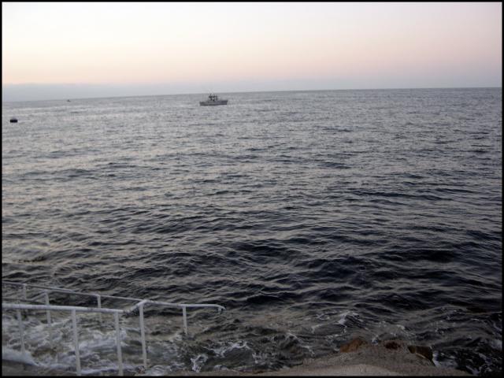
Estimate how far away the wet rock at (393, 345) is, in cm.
811.7
